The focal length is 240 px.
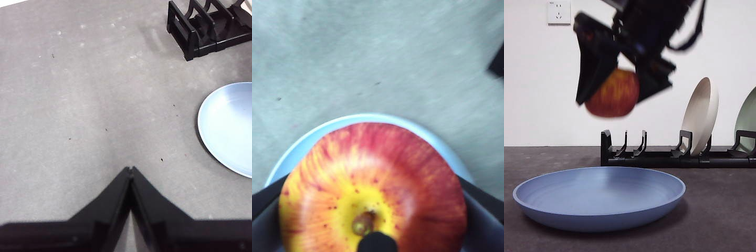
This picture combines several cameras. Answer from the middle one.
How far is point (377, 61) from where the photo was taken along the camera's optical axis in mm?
292

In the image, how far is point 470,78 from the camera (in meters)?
0.28

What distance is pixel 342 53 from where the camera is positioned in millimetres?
299

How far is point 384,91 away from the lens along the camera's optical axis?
10.94 inches

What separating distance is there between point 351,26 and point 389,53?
0.07 metres

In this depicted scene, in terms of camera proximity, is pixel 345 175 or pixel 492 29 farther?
pixel 492 29

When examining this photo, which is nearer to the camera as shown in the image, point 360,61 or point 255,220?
point 255,220

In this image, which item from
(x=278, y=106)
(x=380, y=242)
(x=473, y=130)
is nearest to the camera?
(x=380, y=242)

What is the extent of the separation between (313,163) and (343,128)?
1.8 centimetres

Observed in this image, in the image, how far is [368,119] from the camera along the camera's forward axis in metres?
0.25

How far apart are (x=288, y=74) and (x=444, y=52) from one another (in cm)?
19.5

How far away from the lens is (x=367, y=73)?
0.29m

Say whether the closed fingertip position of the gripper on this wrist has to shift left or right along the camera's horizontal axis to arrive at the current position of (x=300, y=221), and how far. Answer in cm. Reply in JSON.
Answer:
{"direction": "left", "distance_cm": 2.4}

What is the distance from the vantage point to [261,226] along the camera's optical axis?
0.08m

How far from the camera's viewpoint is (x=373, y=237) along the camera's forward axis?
2.57 inches

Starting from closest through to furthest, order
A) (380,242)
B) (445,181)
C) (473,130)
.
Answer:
1. (380,242)
2. (445,181)
3. (473,130)

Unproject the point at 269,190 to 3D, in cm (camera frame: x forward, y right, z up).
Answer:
(9.6, -4.4, -2.6)

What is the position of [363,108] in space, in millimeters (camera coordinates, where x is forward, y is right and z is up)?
(272, -17, 20)

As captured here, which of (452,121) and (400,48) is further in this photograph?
(400,48)

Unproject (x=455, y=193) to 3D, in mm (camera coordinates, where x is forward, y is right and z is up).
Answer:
(84, 27, -24)

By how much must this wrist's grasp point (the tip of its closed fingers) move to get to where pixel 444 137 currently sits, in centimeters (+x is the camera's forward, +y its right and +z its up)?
(12.0, 7.4, 1.3)

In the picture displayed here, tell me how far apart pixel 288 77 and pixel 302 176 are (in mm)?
237

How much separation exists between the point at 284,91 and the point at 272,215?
0.23 meters

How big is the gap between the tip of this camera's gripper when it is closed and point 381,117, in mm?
131

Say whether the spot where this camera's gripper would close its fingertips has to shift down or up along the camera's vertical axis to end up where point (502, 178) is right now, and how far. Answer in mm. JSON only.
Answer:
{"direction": "down", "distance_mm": 26}

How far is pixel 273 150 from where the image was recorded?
26.3 centimetres

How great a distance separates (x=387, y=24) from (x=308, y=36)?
0.10 meters
